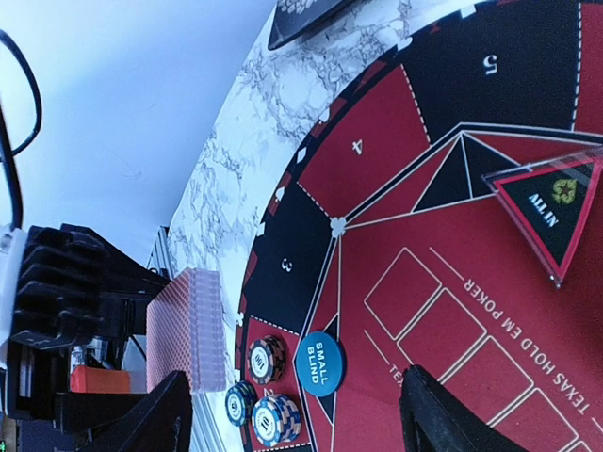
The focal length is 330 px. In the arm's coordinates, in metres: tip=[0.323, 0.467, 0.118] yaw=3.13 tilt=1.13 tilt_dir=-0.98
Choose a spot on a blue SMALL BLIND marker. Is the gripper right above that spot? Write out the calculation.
Blue SMALL BLIND marker: pixel (318, 360)
Spot straight below the gripper: (440, 361)
Offset right in the image ≈ -0.093 m
Offset up in the image ≈ 0.004 m
Image right, in the arm's axes = (cos(yaw), sin(yaw)) = (cos(3.13), sin(3.13)) = (-1.000, 0.012)
Image up, in the arm's axes = (-sin(yaw), cos(yaw)) = (-0.012, -1.000)
Move = offset right × image right + offset up × image up = -0.093 × (-1.000, 0.012) + 0.004 × (-0.012, -1.000) = (0.093, -0.005) m
New position = tip + move = (0.323, 0.467) + (0.093, -0.005) = (0.416, 0.462) m
Distance to move = √(0.093² + (-0.005)²) = 0.093 m
Lined up (within 0.02 m)? 0.093 ≥ 0.02, so no
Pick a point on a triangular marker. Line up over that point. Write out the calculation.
Triangular marker: pixel (547, 197)
Spot straight below the gripper: (440, 361)
Offset right in the image ≈ 0.074 m
Offset up in the image ≈ 0.069 m
Image right, in the arm's axes = (cos(yaw), sin(yaw)) = (cos(3.13), sin(3.13)) = (-1.000, 0.012)
Image up, in the arm's axes = (-sin(yaw), cos(yaw)) = (-0.012, -1.000)
Move = offset right × image right + offset up × image up = 0.074 × (-1.000, 0.012) + 0.069 × (-0.012, -1.000) = (-0.075, -0.068) m
New position = tip + move = (0.323, 0.467) + (-0.075, -0.068) = (0.248, 0.399) m
Distance to move = √((-0.075)² + (-0.068)²) = 0.101 m
Already lined up (within 0.02 m)? 0.101 ≥ 0.02, so no
